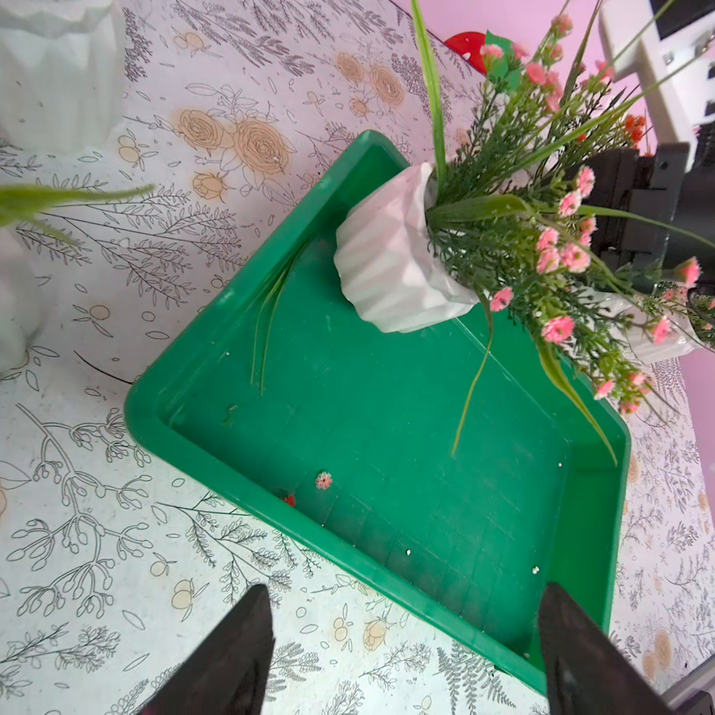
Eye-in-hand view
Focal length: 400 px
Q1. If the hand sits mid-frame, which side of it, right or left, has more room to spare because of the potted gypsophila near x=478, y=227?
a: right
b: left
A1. b

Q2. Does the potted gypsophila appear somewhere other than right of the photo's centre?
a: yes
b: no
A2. b

